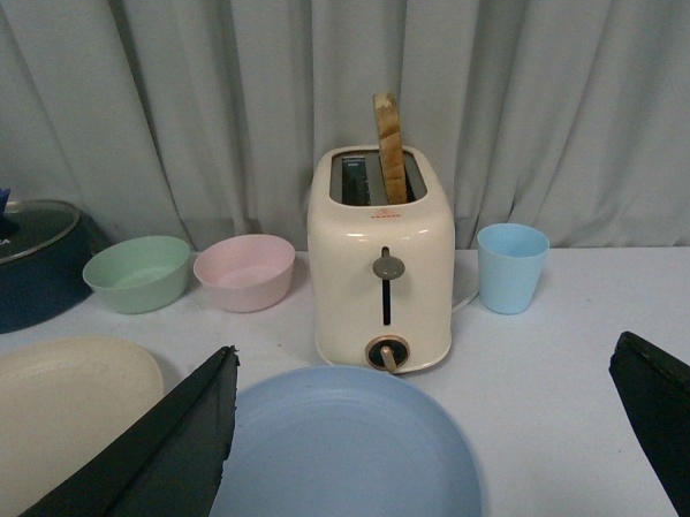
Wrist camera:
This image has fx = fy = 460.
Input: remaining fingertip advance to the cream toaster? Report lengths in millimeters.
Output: 228 millimeters
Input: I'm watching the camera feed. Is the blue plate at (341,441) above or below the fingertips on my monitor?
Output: Below
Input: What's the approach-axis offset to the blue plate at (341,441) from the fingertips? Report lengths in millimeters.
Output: 165 millimeters
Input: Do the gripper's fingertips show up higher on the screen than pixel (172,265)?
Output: No
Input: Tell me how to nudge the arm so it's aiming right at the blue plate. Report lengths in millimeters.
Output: Left 31 millimeters; down 252 millimeters
